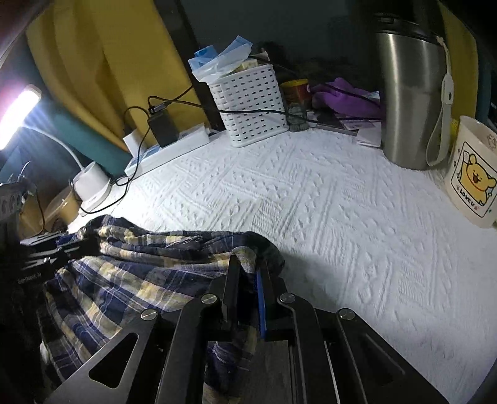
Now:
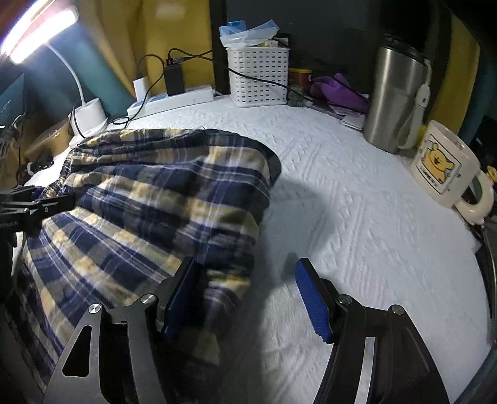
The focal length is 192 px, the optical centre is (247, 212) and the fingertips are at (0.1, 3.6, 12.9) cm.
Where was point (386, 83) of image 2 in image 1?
[398, 83]
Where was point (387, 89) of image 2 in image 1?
[401, 90]
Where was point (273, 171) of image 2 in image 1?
[270, 264]
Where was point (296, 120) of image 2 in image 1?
[301, 153]
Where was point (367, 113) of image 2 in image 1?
[384, 124]
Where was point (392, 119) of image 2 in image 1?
[415, 128]
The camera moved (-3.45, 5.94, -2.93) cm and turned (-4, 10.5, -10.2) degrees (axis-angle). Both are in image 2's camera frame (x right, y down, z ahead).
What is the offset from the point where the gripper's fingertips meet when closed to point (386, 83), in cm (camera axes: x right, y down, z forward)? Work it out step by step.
In image 1: (398, 83)
Lens distortion: too large to triangulate
Depth ≈ 15.2 cm
Right of the camera ≈ 17.8 cm
Down from the camera ≈ -16.5 cm
From the fingertips = (right, down, depth) − fingertips = (17.8, -16.5, 15.2) − (0.1, 3.6, 12.9) = (17.7, -20.1, 2.3) cm
Is that point where the fingertips would close? no
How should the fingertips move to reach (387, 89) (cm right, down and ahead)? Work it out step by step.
In image 1: (401, 90)
Lens distortion: too large to triangulate
Depth ≈ 15.6 cm
Right of the camera ≈ 18.0 cm
Down from the camera ≈ -15.8 cm
From the fingertips = (right, down, depth) − fingertips = (18.0, -15.8, 15.6) − (0.1, 3.6, 12.9) = (17.9, -19.4, 2.7) cm
Is that point where the fingertips would close? no
